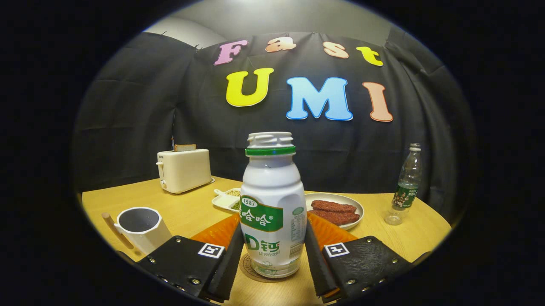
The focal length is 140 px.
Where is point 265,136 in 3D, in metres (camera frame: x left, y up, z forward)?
(0.006, 0.017, 0.091)

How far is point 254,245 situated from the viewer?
98mm

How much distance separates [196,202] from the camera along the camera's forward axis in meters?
0.372

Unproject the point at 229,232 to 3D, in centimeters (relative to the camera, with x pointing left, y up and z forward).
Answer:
(3.7, -7.1, 9.7)

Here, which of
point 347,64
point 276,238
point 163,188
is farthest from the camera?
point 347,64

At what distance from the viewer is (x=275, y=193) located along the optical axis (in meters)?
0.088

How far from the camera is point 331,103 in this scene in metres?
0.595

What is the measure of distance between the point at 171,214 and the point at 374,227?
1.684ft

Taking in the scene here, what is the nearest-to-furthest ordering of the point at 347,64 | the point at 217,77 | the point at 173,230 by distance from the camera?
the point at 173,230 → the point at 347,64 → the point at 217,77

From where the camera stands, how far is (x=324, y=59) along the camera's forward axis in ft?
1.878

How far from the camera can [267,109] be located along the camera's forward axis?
26.25 inches

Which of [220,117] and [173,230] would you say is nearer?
[173,230]

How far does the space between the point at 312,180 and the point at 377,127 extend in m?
0.459

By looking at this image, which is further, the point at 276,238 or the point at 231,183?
the point at 231,183

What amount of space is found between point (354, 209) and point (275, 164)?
325 millimetres

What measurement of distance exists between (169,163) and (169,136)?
2.022ft

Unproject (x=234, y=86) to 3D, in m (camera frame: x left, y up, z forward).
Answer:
(0.237, 0.489, 0.698)

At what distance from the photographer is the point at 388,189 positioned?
551mm

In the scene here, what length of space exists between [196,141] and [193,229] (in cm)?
70.2

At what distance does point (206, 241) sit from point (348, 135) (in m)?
0.681

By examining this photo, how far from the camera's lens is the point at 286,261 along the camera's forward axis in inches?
3.96

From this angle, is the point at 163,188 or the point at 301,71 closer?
the point at 163,188

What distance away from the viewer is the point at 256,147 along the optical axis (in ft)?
0.304
